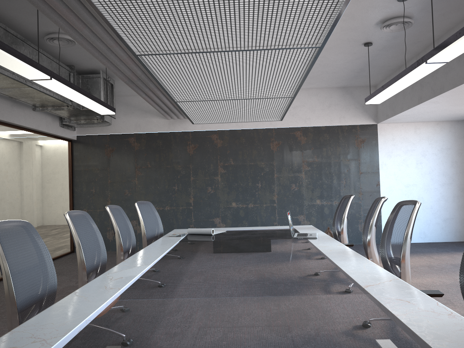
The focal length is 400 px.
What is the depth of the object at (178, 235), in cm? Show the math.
Edges: (169, 235), (186, 234)
Physical span ≈ 20.5 cm
Apparent span = √((186 − 169)² + (235 − 234)²) = 17 px
Distance from the camera = focal length × physical span / apparent span = 400 × 20.5 / 17 = 482.4 cm
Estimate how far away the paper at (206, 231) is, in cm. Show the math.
Edges: (187, 231), (225, 231)
Physical span ≈ 48.4 cm
Apparent span = 225 − 187 = 38 px
Distance from the camera = focal length × physical span / apparent span = 400 × 48.4 / 38 = 509.5 cm
